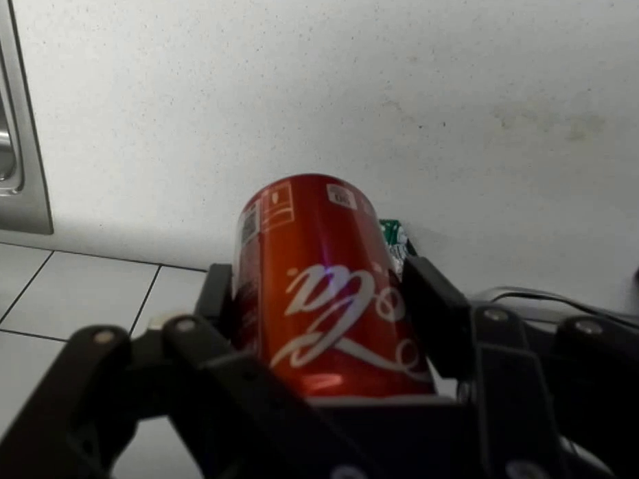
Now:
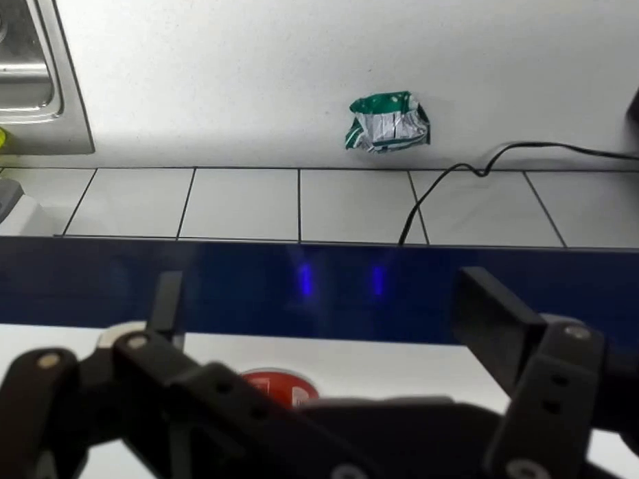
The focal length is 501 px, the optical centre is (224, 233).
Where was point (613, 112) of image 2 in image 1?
[620, 271]
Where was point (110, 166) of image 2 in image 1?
[69, 250]
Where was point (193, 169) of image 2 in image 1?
[158, 266]
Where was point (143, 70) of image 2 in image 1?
[113, 158]
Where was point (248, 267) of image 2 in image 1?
out of view
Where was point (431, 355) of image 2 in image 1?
out of view
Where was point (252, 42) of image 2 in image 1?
[234, 147]
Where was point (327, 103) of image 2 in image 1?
hidden
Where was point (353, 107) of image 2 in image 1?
hidden
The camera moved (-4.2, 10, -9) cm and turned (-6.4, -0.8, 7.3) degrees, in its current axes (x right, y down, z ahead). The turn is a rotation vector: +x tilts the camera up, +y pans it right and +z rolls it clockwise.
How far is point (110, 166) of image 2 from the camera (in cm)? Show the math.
In image 1: (69, 250)
Lens distortion: small
With the camera's turn undone = (69, 250) rotated by (6.4, 0.8, -7.3) degrees = (76, 213)
Disparity in y = 213 - 166 = 47 px
Pixels from centre = 213 - 233 = -20 px
Depth = (focal length * move down - pixels from centre * move ahead) / disparity = (501 * 10 - (-20) * (-9)) / 47 = (5010 - 180) / 47 = 4830 / 47 = 102.8 cm
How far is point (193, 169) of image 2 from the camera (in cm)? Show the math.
In image 1: (158, 266)
Lens distortion: small
With the camera's turn undone = (158, 266) rotated by (6.4, 0.8, -7.3) degrees = (166, 218)
Disparity in y = 218 - 169 = 49 px
Pixels from centre = 218 - 233 = -15 px
Depth = (focal length * move down - pixels from centre * move ahead) / disparity = (501 * 10 - (-15) * (-9)) / 49 = (5010 - 135) / 49 = 4875 / 49 = 99.5 cm
